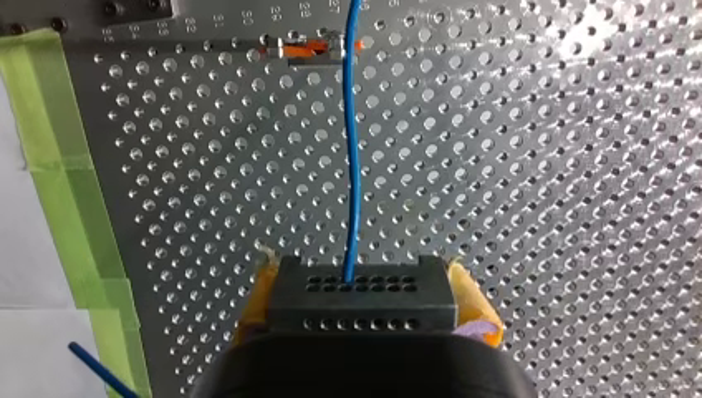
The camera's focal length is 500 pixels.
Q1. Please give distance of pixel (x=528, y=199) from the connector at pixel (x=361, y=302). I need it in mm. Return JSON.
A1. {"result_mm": 302}

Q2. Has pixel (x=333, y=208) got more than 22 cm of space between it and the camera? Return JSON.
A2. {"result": true}

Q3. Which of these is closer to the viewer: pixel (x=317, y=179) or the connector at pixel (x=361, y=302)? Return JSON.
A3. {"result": "connector at pixel (x=361, y=302)"}

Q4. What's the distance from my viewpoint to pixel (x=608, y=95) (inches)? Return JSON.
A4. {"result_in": 14}

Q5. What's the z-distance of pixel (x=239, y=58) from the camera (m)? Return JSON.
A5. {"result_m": 0.35}

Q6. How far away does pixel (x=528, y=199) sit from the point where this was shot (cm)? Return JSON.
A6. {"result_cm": 38}

